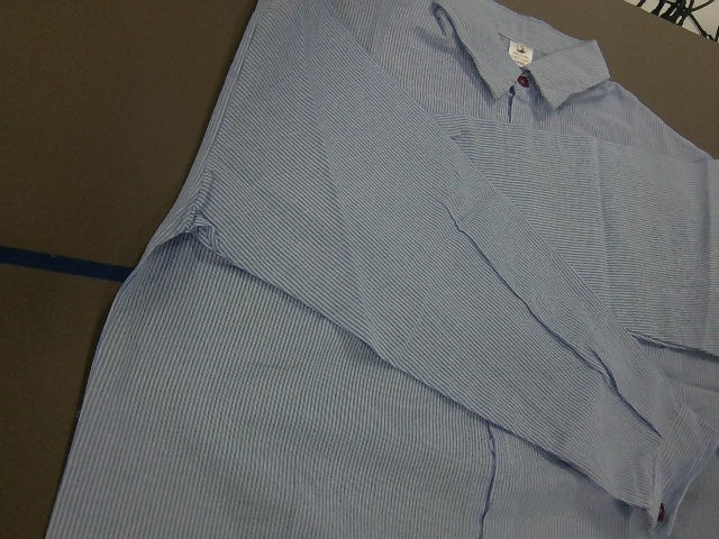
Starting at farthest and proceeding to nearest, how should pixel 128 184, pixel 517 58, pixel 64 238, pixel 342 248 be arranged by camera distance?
pixel 517 58 > pixel 342 248 > pixel 128 184 > pixel 64 238

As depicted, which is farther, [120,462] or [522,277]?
[522,277]

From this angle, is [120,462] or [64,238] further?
[64,238]

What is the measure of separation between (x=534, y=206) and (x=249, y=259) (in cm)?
24.9

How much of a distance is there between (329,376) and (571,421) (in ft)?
0.643

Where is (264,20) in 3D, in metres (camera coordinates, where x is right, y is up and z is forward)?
(-0.073, 0.194, 0.401)

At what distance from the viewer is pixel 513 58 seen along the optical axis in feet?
1.610

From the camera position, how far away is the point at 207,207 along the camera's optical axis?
345mm

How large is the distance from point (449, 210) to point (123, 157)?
0.238 m

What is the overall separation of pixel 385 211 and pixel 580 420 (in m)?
0.221

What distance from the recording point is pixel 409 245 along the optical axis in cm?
39.3

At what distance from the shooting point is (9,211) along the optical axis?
307mm

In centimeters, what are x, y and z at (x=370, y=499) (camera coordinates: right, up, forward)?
(0.6, -14.5, 33.4)

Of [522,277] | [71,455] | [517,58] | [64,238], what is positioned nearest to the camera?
[71,455]

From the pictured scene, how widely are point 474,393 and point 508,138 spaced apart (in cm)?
22.4

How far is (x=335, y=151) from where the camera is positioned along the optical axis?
39.1 centimetres

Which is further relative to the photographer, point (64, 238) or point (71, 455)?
point (64, 238)

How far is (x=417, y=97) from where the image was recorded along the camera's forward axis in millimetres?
435

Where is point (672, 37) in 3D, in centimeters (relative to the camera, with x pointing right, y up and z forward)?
(35.6, 26.8, 59.2)

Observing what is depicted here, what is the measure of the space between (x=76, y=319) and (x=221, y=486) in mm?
130

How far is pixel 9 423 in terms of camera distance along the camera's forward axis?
28.0cm

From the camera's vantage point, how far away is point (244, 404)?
32.3 centimetres

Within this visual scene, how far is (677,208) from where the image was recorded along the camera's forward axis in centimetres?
51.4
